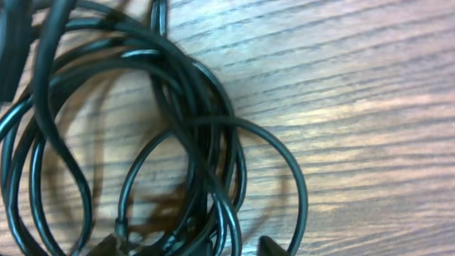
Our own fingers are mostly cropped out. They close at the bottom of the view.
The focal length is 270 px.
Side offset from my fingertips to the plug seen at 0,41? I need it in cm. Left 5.3 cm
Tell me the distance between the camera and the plug seen at 0,41. I need it in cm. ~7.3 cm
Tell me the up/down offset of the plug seen at 0,41 relative to the end effector's line of sight in the wrist image. I need it in cm. Up 6.7 cm
